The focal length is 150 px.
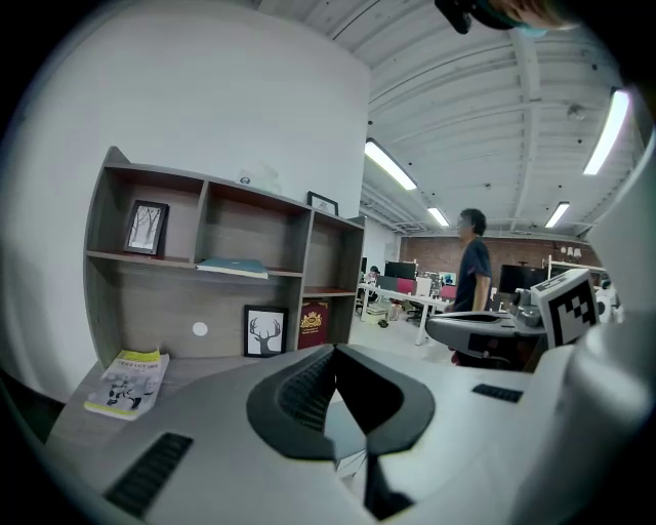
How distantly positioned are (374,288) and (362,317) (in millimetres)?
700

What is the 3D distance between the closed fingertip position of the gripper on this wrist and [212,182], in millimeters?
435

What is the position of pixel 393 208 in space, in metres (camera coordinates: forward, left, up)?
(3.659, -1.585, 1.481)

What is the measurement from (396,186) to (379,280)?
1.93 metres

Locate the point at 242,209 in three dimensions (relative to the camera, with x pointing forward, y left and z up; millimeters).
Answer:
(460, 295, 191)

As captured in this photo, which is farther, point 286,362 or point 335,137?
point 335,137

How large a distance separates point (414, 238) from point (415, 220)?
0.93 meters

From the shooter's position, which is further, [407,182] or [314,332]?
[407,182]

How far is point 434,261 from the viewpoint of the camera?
435.8 centimetres

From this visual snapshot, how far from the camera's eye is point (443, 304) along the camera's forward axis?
186.3 centimetres

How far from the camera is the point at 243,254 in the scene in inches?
18.84

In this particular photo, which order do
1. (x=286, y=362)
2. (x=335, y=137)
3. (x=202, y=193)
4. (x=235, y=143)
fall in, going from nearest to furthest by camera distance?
(x=286, y=362)
(x=202, y=193)
(x=235, y=143)
(x=335, y=137)

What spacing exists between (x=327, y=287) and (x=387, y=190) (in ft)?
10.41

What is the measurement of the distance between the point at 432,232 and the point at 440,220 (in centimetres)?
132.6

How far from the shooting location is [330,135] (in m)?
0.63

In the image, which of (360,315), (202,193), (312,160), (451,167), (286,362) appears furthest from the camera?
(360,315)

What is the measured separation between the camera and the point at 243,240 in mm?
474

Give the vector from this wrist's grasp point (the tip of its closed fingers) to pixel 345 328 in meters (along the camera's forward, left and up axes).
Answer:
(0.545, -0.059, -0.220)

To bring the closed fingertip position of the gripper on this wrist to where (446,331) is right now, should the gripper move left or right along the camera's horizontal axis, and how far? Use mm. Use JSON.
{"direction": "right", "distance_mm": 118}

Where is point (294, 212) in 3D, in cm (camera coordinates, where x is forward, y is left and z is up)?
(51.9, 12.7, 18.9)

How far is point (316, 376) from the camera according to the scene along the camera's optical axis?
0.267 ft

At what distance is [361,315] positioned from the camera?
10.620 ft

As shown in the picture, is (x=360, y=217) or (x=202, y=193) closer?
(x=202, y=193)

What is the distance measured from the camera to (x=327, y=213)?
505 mm

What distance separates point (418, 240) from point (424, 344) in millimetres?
3664

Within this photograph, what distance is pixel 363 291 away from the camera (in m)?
3.51

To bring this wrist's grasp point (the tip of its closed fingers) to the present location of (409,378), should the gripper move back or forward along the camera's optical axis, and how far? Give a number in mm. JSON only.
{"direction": "back", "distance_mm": 54}
